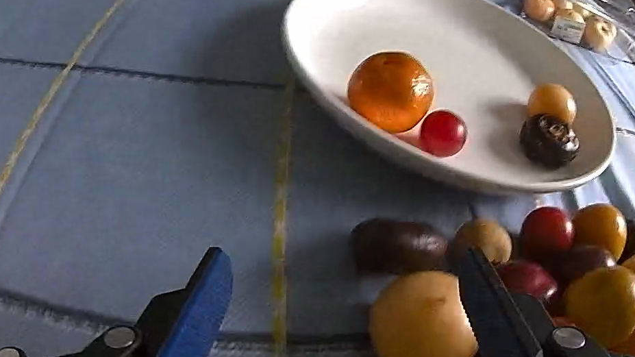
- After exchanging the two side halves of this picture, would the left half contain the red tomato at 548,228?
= yes
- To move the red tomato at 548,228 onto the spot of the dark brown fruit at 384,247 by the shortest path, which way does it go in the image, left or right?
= left
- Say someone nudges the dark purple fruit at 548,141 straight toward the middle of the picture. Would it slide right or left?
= left
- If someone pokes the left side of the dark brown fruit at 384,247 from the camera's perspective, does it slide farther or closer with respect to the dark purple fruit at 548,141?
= closer
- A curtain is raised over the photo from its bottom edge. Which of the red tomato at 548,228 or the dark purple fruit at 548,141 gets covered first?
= the red tomato
